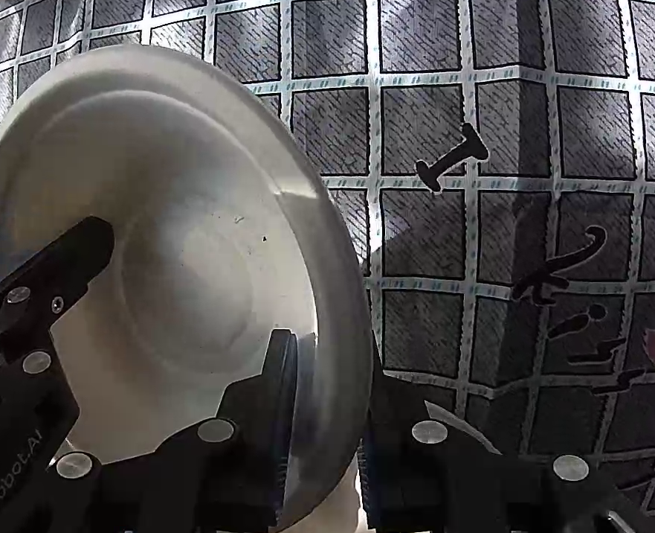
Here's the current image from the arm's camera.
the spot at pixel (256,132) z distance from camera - 99 mm
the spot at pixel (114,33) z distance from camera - 233 mm
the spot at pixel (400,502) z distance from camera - 71 mm
